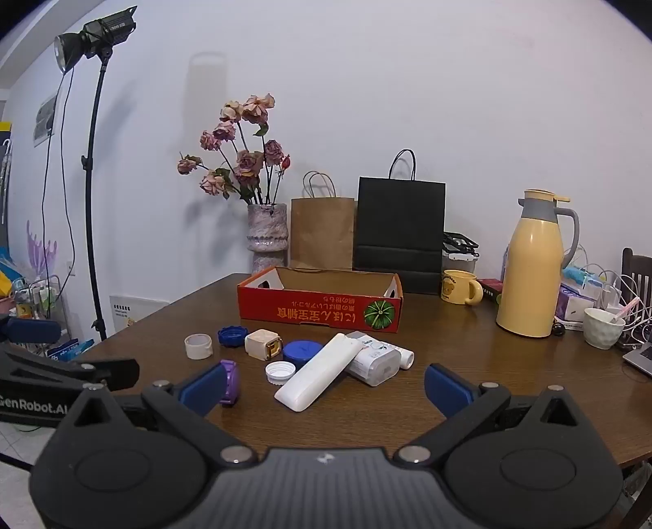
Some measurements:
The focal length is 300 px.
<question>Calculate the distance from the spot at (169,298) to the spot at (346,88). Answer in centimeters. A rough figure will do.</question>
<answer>108</answer>
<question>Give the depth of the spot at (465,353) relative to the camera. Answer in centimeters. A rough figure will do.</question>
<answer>49</answer>
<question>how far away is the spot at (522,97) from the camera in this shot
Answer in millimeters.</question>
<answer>732</answer>
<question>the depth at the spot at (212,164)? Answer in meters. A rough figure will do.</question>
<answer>0.99</answer>
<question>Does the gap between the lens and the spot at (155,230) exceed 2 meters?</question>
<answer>No.</answer>
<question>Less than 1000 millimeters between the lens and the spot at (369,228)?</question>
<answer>Yes.</answer>
